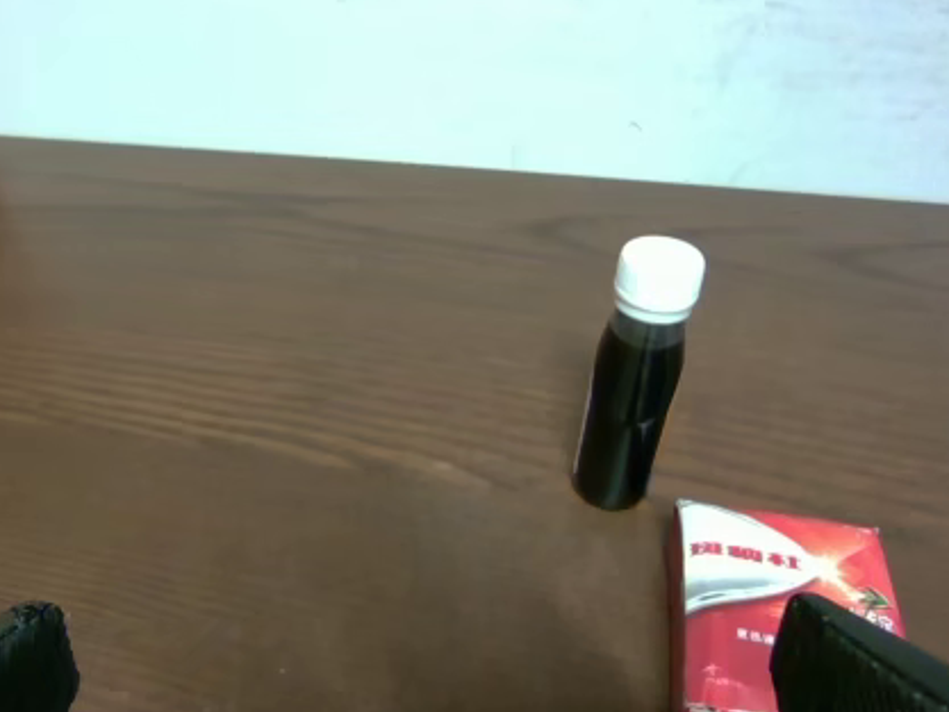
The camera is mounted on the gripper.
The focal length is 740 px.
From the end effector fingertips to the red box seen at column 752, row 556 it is 205 mm.
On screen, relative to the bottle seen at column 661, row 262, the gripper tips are lower.
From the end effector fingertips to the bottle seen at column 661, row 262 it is 194 mm.
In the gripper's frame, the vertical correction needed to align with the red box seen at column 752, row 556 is 98 mm down.
